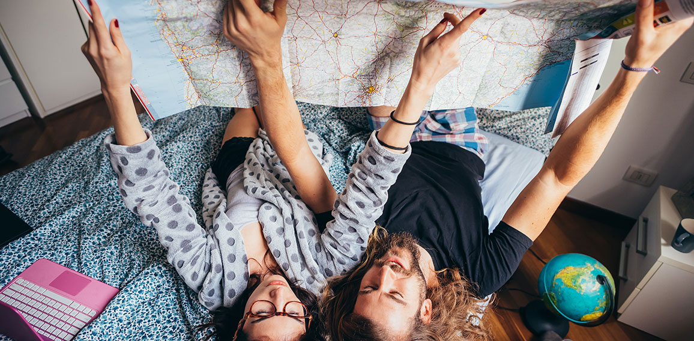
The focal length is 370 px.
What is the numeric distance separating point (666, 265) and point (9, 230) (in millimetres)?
2349

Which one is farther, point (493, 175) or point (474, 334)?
point (493, 175)

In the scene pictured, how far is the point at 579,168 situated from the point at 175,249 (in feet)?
3.86

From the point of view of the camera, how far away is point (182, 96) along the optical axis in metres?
1.08

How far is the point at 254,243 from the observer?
119 cm

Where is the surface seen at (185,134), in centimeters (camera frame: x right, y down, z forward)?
(-73, -16, 166)

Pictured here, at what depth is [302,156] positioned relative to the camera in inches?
43.7

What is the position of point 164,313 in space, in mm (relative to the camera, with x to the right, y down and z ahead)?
(-534, 418, 1075)

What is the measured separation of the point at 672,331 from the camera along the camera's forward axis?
1530mm

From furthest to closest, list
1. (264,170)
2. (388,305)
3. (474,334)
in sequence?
(264,170) → (474,334) → (388,305)

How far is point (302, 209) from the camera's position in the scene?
4.01 feet

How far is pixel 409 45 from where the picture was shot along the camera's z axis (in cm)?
110

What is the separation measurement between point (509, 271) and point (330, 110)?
3.65ft

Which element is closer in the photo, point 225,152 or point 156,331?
point 156,331

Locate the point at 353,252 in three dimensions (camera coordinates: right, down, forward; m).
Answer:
(0.02, 0.25, 1.12)

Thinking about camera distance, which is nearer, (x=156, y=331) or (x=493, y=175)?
(x=156, y=331)

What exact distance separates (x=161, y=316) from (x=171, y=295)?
0.22 feet

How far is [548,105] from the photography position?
1.27 meters

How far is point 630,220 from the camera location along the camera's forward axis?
6.49 feet

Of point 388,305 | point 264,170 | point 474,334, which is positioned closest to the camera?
point 388,305

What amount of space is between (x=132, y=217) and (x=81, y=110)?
2.27 m

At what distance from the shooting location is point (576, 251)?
6.28ft

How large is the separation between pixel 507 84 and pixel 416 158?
44 centimetres
